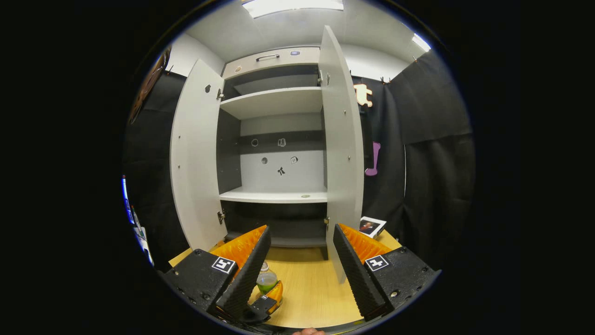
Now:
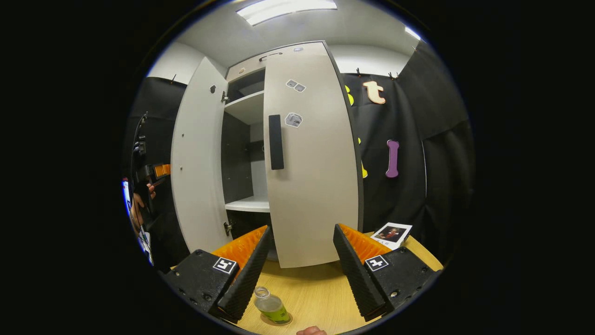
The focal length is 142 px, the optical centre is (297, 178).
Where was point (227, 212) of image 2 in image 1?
[220, 202]
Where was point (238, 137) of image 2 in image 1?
[229, 131]
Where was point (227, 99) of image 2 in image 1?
[222, 96]
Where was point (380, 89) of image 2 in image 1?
[369, 92]
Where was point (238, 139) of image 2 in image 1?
[229, 133]
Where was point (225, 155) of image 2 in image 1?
[218, 151]
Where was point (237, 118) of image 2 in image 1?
[229, 114]
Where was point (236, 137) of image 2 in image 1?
[227, 132]
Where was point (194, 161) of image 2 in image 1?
[193, 158]
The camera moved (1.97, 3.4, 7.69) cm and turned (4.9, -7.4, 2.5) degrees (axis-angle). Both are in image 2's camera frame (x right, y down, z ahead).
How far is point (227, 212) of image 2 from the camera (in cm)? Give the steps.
Same point in image 1: (220, 202)
Lens distortion: too large to triangulate
Estimated depth ~ 54.0 cm
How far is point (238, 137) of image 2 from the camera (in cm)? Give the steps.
Same point in image 1: (229, 131)
Lens distortion: too large to triangulate
Estimated depth ~ 64.7 cm
